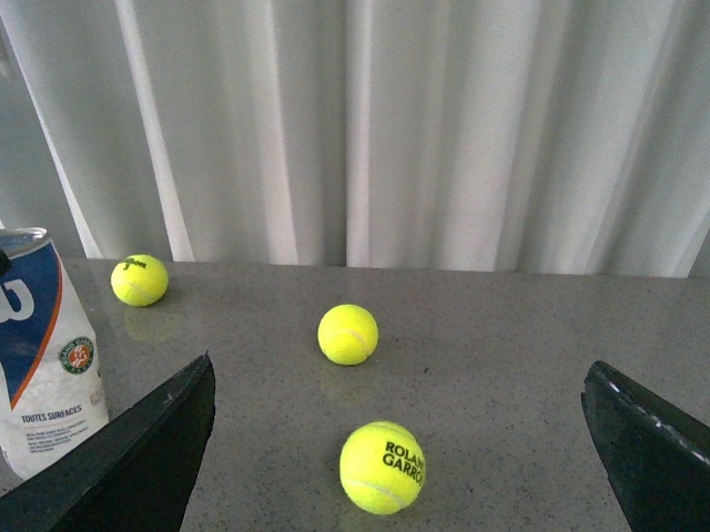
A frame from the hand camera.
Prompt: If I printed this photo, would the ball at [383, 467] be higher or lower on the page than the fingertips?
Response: lower

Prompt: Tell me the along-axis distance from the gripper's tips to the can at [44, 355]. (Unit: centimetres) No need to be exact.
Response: 16 cm

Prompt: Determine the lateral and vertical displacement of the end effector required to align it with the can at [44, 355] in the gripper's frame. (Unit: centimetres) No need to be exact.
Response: left 23 cm, down 13 cm

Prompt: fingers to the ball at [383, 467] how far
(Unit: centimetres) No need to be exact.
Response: 26 cm

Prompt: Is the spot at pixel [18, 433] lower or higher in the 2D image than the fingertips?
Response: lower

